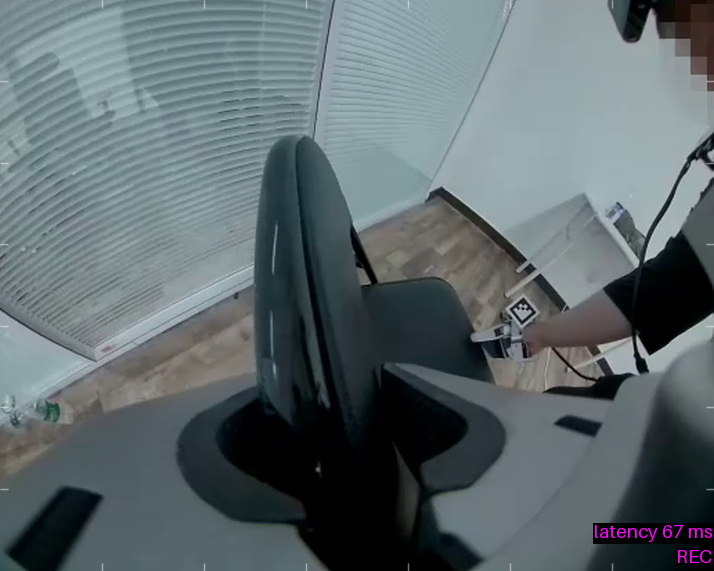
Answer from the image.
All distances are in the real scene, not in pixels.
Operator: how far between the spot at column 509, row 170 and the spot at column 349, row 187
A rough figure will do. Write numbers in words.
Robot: one hundred twenty-six centimetres
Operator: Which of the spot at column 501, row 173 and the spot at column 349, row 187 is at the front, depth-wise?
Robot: the spot at column 349, row 187
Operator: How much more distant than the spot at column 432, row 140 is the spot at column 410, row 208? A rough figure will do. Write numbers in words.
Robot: fifty centimetres
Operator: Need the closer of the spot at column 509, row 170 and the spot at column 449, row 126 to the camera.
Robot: the spot at column 449, row 126
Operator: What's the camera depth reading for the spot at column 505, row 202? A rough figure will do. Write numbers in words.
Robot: one hundred forty centimetres
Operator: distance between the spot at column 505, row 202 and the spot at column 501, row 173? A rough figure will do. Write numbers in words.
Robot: twenty-four centimetres
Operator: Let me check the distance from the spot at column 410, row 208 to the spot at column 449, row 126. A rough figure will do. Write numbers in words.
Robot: sixty-four centimetres
